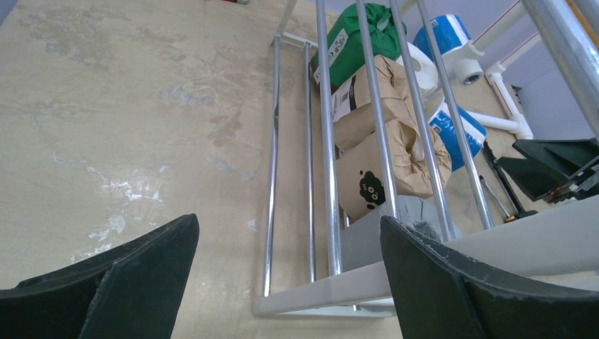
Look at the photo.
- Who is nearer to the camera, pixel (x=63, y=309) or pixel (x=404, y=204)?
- Pixel (x=63, y=309), I think.
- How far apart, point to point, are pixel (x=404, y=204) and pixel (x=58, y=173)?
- About 37.9cm.
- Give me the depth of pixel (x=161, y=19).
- 48.1cm, roughly.
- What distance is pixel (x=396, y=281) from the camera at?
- Depth: 12.1cm.
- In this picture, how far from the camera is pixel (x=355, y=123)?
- 40.8cm, roughly.
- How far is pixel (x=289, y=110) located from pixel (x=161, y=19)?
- Looks like 24.8cm.
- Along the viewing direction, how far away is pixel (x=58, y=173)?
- It's roughly 33.1cm from the lens.
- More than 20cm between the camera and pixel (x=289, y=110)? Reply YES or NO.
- YES
